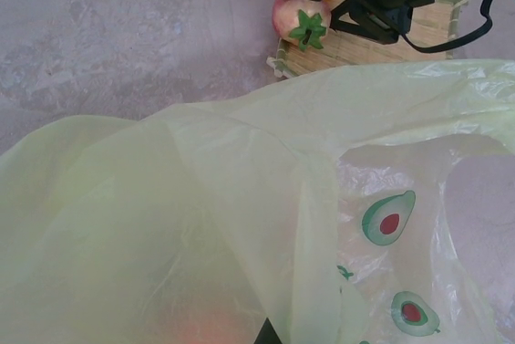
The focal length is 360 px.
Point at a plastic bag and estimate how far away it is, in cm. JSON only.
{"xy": [155, 234], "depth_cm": 26.4}
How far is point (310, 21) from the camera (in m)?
0.34
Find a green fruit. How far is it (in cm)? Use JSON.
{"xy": [416, 318], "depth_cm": 30.3}
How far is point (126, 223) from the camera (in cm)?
26.0
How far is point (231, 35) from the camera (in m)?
0.39
